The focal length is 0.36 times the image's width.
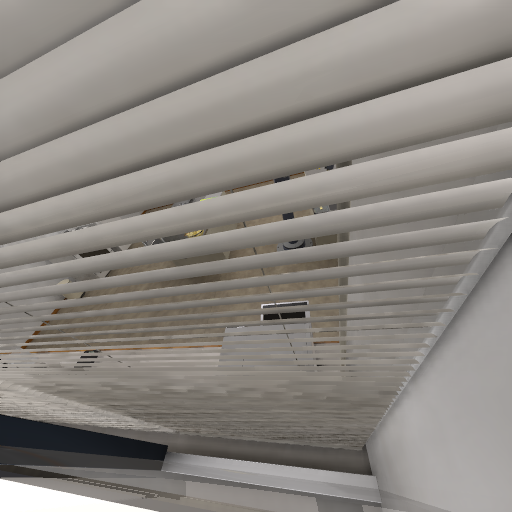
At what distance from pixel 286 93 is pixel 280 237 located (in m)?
0.070

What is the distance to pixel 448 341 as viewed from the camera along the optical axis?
18.9cm

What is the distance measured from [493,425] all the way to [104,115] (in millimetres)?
311

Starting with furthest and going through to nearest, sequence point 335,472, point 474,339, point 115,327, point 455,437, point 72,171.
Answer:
point 115,327 > point 335,472 > point 455,437 > point 474,339 > point 72,171

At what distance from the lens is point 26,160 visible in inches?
3.84

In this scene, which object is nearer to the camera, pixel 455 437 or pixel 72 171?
pixel 72 171

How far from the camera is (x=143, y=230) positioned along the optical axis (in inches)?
5.13

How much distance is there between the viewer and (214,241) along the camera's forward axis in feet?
0.428

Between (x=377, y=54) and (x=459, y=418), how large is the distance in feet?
0.957

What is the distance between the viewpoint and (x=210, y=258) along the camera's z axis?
3.174m

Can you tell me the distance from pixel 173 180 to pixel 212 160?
0.025m

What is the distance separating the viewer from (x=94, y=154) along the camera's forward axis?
3.85 inches

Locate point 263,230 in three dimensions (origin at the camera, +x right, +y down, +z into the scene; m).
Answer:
(0.004, -0.015, 0.120)

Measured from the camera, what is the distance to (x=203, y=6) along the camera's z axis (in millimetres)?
61

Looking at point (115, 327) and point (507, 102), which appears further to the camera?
point (115, 327)

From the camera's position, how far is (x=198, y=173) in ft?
0.328

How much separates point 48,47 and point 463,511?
1.506ft

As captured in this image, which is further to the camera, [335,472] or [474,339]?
[335,472]

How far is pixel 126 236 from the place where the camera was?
13.6 centimetres

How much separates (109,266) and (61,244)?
32mm

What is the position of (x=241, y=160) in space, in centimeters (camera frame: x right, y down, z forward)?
(-0.7, -4.4, 9.4)

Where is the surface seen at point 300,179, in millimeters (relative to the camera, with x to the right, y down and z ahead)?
(20, -34, 91)

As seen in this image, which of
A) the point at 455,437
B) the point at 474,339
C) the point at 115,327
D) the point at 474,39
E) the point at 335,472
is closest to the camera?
the point at 474,39
